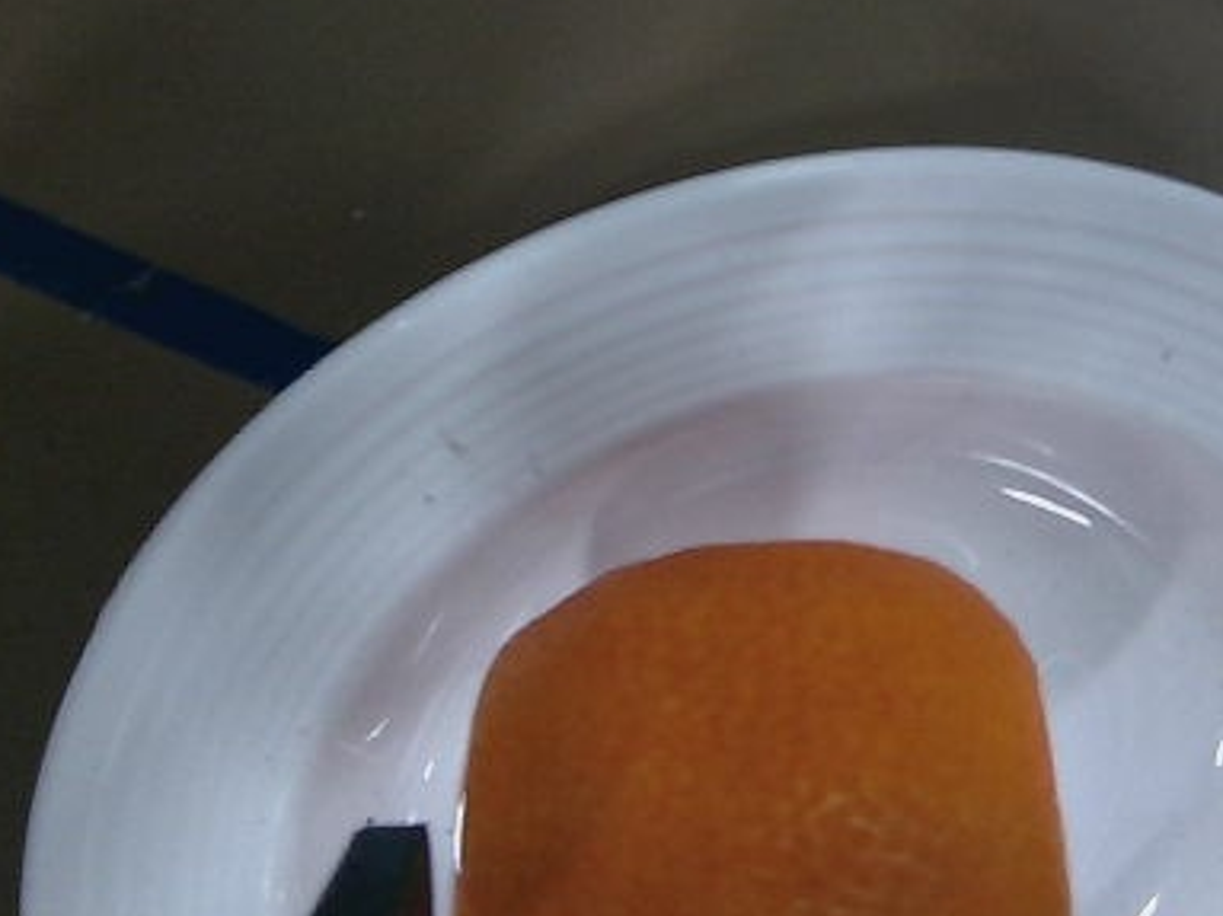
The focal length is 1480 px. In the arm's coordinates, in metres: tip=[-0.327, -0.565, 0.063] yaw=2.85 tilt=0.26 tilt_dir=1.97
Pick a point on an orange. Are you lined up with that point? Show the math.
Orange: at (764, 840)
Spot straight below the gripper: (848, 868)
Error right in the image ~ -0.009 m
Error up in the image ~ 0.007 m
Image right, in the arm's axes = (cos(yaw), sin(yaw)) = (cos(2.85), sin(2.85)) = (-0.958, 0.287)
Image up, in the arm's axes = (-sin(yaw), cos(yaw)) = (-0.287, -0.958)
Move = error right * image right + error up * image up = -0.009 * (-0.958, 0.287) + 0.007 * (-0.287, -0.958) = (0.007, -0.009) m
Goal = tip + move = (-0.327, -0.565) + (0.007, -0.009) = (-0.320, -0.574) m
Distance to move = sqrt(0.007**2 + (-0.009)**2) = 0.011 m
Lined up (within 0.02 m)? 0.011 < 0.02, so yes
